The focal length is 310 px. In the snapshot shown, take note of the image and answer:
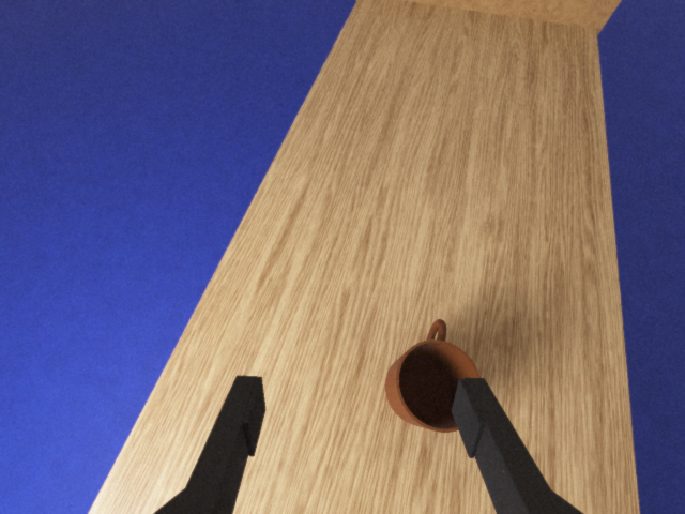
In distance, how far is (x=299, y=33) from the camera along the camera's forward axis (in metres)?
2.000

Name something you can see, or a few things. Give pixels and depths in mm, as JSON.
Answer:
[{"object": "mug", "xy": [428, 381], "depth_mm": 419}]

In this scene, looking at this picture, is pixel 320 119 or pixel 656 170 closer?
pixel 320 119

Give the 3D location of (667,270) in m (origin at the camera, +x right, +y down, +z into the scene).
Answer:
(1.326, 0.055, 1.253)

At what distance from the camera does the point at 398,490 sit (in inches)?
14.56

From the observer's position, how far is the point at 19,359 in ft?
3.704

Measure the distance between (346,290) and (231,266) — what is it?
19.2 cm

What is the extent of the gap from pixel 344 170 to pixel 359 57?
351mm

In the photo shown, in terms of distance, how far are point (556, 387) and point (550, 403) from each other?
0.077 ft

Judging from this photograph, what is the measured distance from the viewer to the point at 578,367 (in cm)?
42.8

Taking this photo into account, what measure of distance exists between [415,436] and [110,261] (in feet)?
4.656

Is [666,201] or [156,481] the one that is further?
[666,201]

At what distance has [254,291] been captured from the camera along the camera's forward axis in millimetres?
482

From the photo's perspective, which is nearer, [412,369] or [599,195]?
[412,369]

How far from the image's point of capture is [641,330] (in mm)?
1150

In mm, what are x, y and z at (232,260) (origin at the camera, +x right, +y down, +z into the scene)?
(-181, 6, 506)

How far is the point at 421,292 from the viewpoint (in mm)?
478

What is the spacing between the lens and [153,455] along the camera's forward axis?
0.388 m
